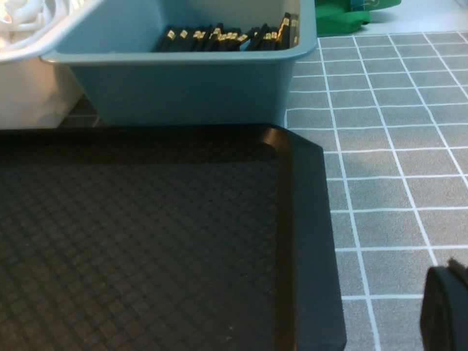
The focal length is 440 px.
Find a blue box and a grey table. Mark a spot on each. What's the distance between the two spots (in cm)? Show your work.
Blue box: at (184, 90), depth ≈ 37.0 cm
Grey table: at (438, 161), depth ≈ 35.0 cm
Difference across the image ≈ 21.5 cm
Depth difference = 37.0 - 35.0 = 2.0 cm
Total distance = √(difference across the image² + depth difference²) = √(21.5² + 2.0²) = 21.6 cm
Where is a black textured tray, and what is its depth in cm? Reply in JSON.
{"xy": [121, 233], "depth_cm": 30.3}
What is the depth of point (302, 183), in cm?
29.7
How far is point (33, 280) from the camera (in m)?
0.28
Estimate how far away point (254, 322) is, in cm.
24.6
